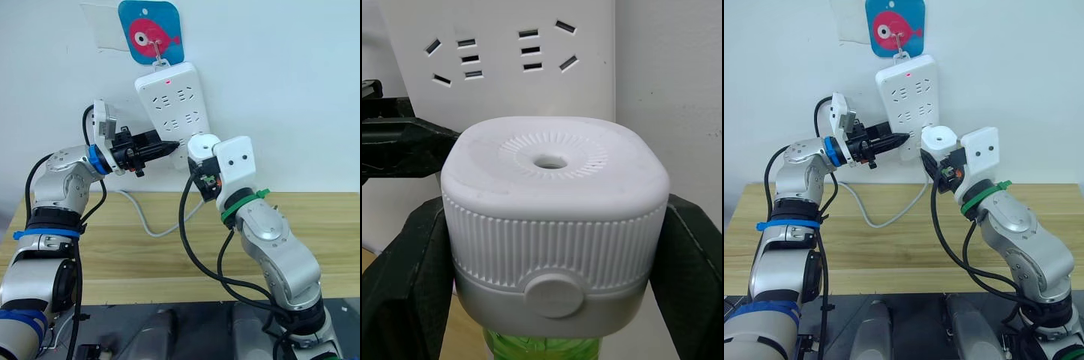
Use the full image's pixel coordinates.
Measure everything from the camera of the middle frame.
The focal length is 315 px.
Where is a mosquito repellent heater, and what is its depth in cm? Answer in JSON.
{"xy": [553, 226], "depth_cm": 6.4}
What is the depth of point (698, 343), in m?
0.064
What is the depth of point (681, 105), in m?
0.177
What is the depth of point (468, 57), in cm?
11.9
